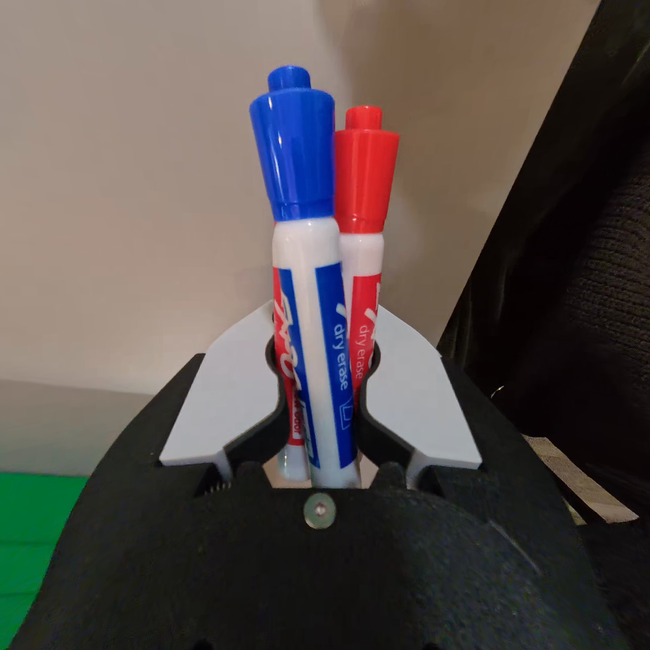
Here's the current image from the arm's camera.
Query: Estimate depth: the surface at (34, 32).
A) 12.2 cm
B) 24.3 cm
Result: A
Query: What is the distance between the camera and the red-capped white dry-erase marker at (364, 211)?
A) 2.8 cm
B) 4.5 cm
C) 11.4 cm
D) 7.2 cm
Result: D
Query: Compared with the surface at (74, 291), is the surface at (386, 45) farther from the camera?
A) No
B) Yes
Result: A
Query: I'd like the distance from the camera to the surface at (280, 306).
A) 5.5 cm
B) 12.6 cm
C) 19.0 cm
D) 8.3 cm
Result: D
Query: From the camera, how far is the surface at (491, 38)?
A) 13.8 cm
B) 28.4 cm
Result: A
